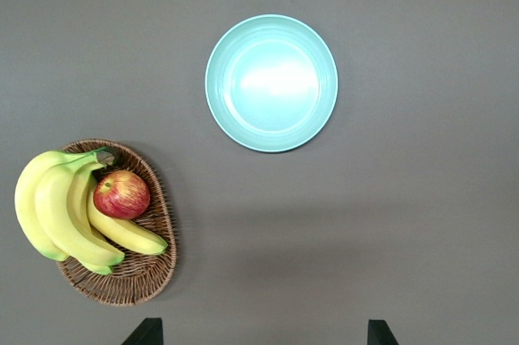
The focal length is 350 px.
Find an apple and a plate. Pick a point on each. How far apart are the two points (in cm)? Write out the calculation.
Apple: at (122, 194), depth: about 51.2 cm
Plate: at (272, 82), depth: about 52.8 cm
Offset in the image plane: about 28.1 cm
Depth offset = 52.8 - 51.2 = 1.6 cm
Total distance = sqrt(offset in the image plane^2 + depth offset^2) = sqrt(28.1^2 + 1.6^2) = 28.1 cm
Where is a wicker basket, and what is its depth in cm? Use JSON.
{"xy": [133, 272], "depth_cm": 58.4}
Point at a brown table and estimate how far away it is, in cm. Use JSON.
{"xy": [428, 200], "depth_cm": 56.1}
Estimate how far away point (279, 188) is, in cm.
56.3
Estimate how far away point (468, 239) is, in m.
0.571
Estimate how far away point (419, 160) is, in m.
0.550
